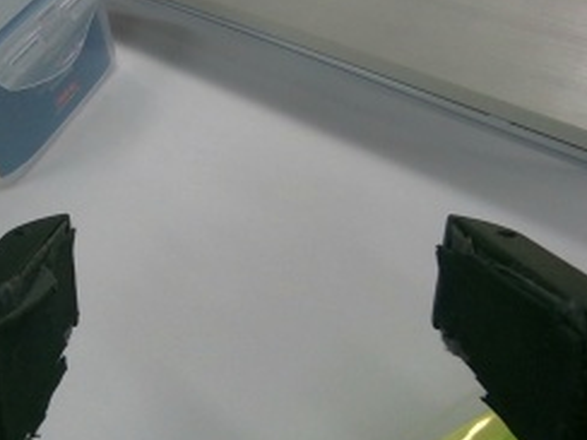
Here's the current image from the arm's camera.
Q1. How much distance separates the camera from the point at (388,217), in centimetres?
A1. 23.4 cm

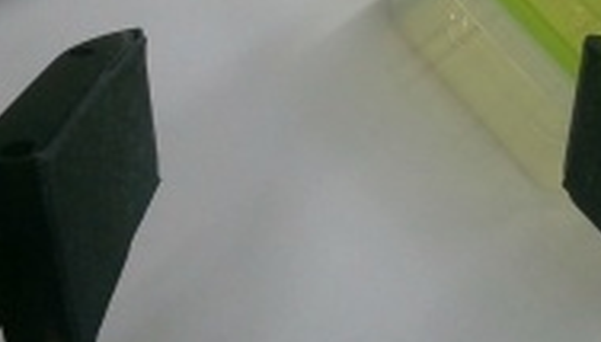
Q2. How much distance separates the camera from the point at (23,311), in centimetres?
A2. 8.0 cm

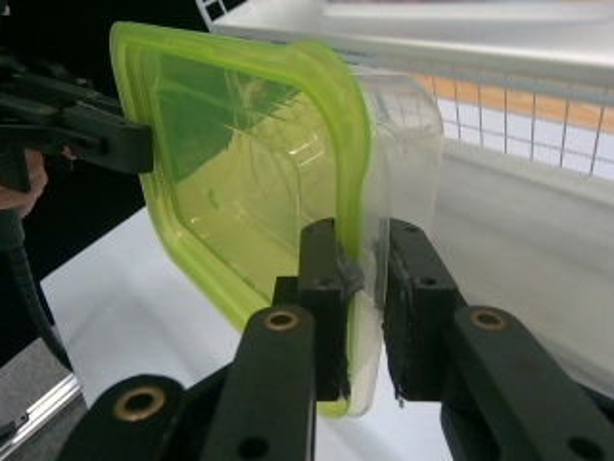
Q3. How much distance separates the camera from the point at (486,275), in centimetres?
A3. 30.5 cm

